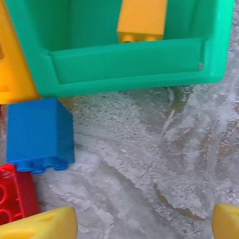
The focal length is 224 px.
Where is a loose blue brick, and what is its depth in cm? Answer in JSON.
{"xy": [39, 134], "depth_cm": 13.6}
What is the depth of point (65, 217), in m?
0.08
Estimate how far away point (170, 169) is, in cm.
15.7
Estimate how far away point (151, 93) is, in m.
0.17
